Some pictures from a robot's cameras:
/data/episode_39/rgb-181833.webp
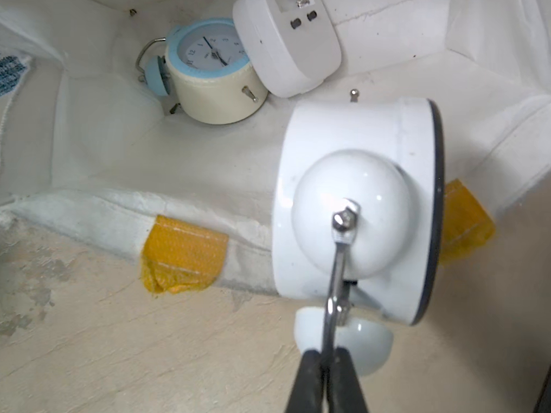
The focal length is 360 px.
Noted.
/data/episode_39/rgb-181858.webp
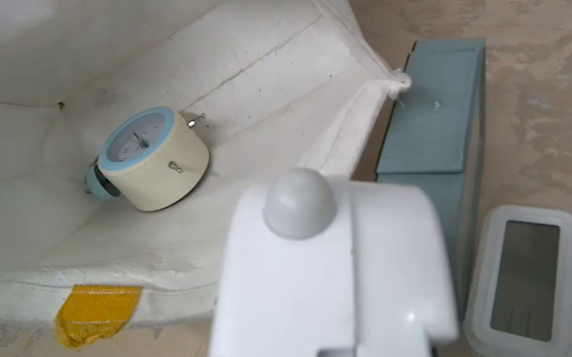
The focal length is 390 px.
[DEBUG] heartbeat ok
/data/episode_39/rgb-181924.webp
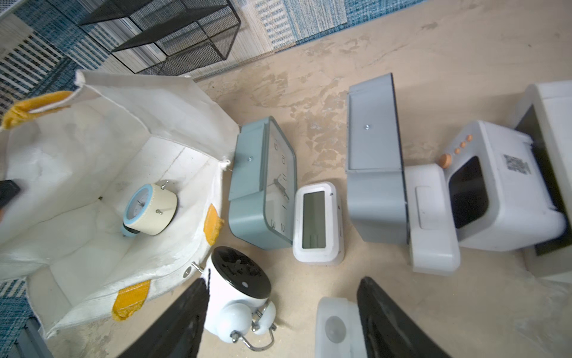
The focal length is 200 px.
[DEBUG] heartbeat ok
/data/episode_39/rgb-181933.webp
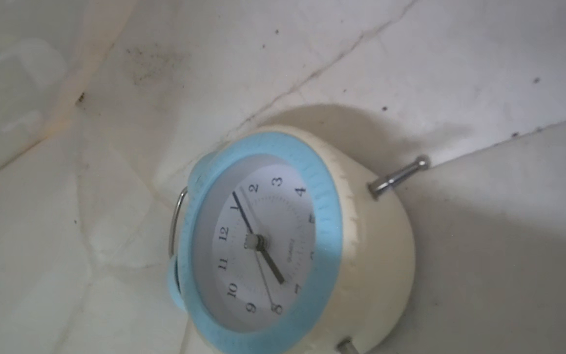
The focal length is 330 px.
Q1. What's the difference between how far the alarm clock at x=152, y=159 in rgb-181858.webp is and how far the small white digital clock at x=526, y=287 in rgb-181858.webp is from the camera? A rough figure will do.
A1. Approximately 17 cm.

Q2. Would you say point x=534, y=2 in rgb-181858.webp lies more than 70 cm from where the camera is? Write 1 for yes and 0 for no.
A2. 0

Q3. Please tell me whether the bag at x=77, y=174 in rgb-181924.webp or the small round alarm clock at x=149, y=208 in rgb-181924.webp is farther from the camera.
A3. The small round alarm clock is more distant.

